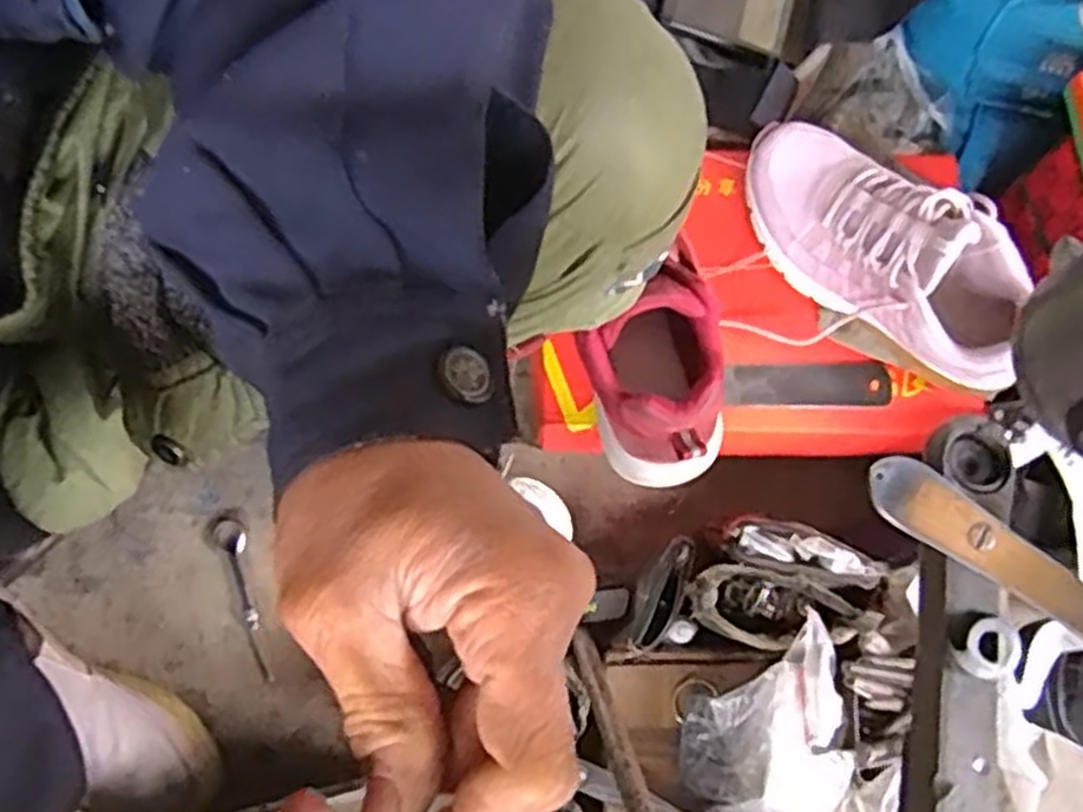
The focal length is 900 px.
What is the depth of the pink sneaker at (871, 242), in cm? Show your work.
Opposite edges: (744, 173), (1030, 294)
True size parallel to the image plane ~ 20.7 cm
Size in pixels = sqrt((1030 - 744)**2 + (294 - 173)**2) = 311 px
Depth = focal length * true size / size in pixels = 900 * 20.7 / 311 = 59.9 cm
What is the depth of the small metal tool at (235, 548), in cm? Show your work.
Opposite edges: (212, 518), (274, 678)
True size parallel to the image plane ~ 13.5 cm
Size in pixels = sqrt((274 - 212)**2 + (678 - 518)**2) = 172 px
Depth = focal length * true size / size in pixels = 900 * 13.5 / 172 = 70.6 cm
